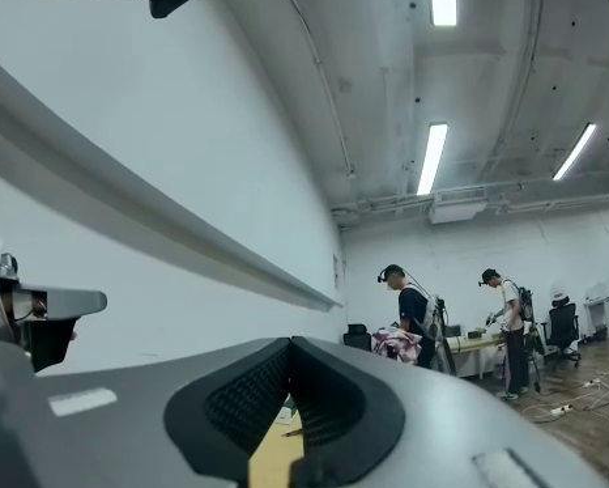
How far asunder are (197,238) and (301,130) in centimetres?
175.2

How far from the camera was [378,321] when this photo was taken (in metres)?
2.860

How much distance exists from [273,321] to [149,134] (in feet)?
3.989

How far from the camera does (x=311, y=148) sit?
7.139ft

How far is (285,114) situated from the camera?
176.7 cm

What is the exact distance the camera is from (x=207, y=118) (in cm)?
70.5

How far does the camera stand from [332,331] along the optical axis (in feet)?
8.219

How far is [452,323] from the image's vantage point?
7.987ft

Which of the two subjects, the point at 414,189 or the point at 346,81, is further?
the point at 414,189

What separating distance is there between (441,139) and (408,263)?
1.970 meters

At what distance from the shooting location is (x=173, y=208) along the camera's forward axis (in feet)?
1.837

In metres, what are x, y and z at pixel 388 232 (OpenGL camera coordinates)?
(1.465, 0.201, -3.292)

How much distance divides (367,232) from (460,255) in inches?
62.57

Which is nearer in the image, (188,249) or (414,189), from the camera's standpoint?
(188,249)

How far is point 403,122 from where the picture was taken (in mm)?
1843

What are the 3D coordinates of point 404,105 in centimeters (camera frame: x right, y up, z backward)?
(104.8, 141.3, -166.5)

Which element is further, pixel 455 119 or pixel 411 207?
pixel 411 207
